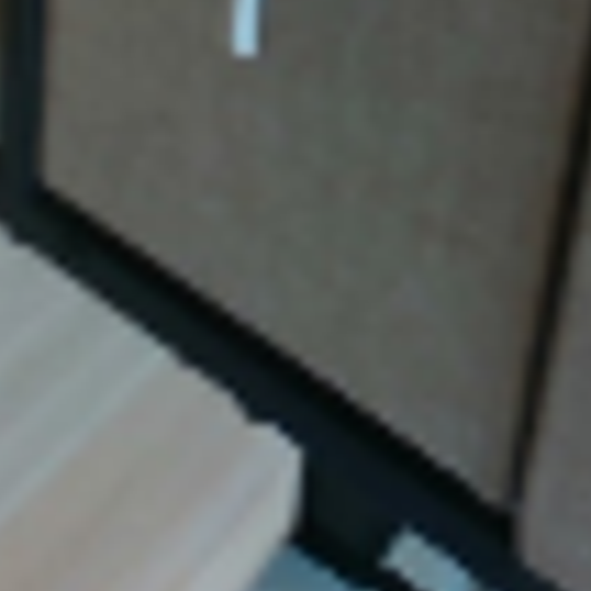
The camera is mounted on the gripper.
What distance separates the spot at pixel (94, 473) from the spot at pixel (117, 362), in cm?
4.6 cm
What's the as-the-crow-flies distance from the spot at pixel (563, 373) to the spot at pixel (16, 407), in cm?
29.5 cm
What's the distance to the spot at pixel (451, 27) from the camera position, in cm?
40.7 cm
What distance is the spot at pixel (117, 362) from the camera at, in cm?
68.8 cm
